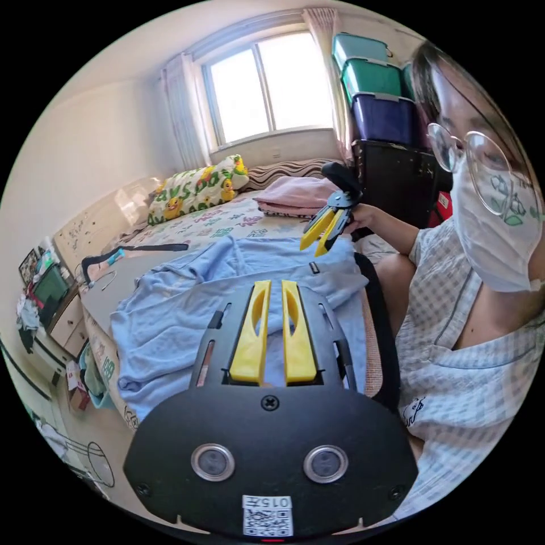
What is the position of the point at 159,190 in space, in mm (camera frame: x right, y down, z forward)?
(-1408, -1075, 1473)

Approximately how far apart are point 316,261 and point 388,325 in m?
0.26

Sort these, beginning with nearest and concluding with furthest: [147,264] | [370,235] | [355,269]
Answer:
1. [355,269]
2. [147,264]
3. [370,235]

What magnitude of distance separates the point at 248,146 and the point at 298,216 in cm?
180.5

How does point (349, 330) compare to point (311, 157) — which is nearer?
point (349, 330)

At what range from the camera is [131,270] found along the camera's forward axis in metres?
0.74

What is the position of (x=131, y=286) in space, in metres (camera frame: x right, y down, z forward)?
(-0.690, 0.042, 0.585)

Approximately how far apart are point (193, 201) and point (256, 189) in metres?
0.70

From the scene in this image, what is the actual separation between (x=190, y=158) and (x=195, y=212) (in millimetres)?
1354

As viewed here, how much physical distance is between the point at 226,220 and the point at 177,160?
2302 mm

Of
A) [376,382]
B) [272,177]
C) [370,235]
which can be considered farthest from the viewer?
[272,177]

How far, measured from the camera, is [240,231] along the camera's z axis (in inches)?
30.35

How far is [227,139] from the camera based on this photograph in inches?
73.92

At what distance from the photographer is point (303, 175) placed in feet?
4.64

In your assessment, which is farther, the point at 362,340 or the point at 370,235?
the point at 370,235

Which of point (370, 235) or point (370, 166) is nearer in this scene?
point (370, 166)

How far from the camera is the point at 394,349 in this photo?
25.3cm

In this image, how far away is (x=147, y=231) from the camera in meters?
1.41

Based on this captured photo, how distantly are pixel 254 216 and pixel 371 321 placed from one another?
0.81 meters

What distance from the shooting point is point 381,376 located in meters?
0.22

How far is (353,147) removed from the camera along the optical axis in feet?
3.51

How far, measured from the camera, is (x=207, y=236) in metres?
0.82

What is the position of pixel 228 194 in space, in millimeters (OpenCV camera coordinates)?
(-453, -820, 1400)
